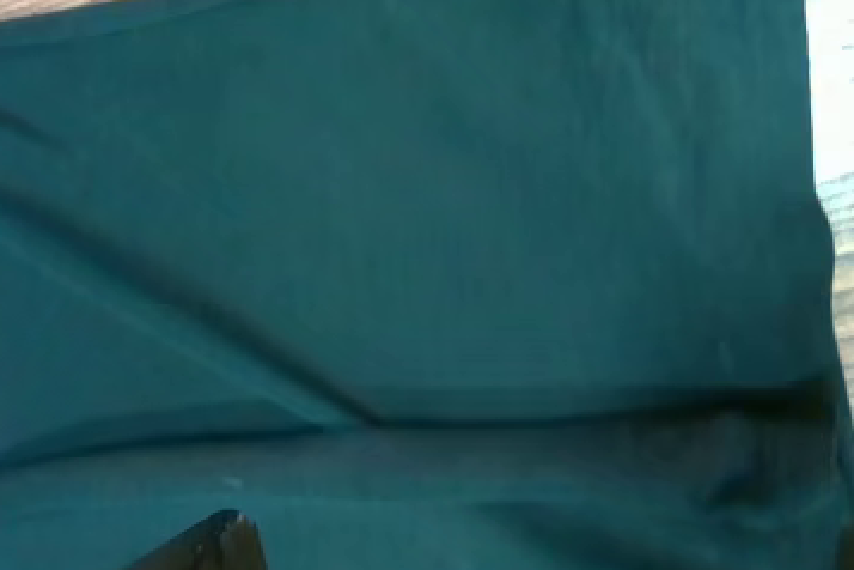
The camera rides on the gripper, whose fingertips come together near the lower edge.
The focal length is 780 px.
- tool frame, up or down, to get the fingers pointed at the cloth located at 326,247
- You'd move down.
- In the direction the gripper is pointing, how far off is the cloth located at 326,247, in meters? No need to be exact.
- 0.21 m or so.
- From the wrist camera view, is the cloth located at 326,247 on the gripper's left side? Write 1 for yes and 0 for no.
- 1
